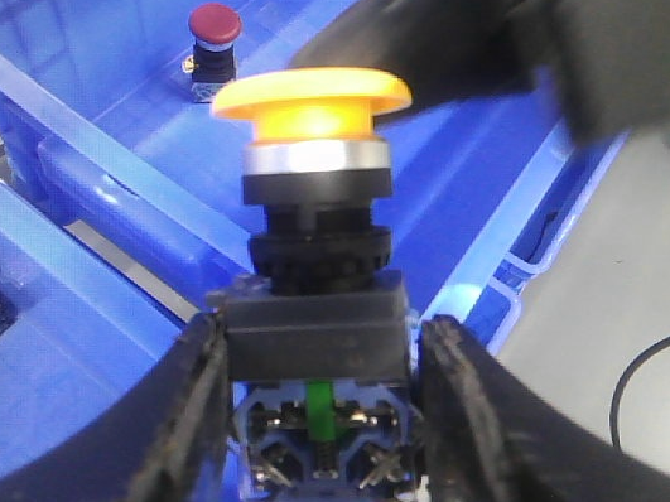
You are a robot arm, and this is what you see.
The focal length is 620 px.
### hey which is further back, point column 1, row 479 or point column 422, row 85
My answer is point column 422, row 85.

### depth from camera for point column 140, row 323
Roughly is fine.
245 millimetres from the camera.

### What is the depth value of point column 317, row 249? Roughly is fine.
The depth is 109 millimetres.

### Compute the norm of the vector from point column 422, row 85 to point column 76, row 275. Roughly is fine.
Roughly 169 millimetres in a straight line.

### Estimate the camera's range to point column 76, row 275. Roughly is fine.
251 millimetres from the camera.

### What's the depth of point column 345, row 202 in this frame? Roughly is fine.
It's roughly 112 millimetres from the lens.

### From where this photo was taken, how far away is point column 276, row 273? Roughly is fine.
Maybe 112 millimetres.

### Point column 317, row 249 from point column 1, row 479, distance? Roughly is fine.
Just about 58 millimetres.

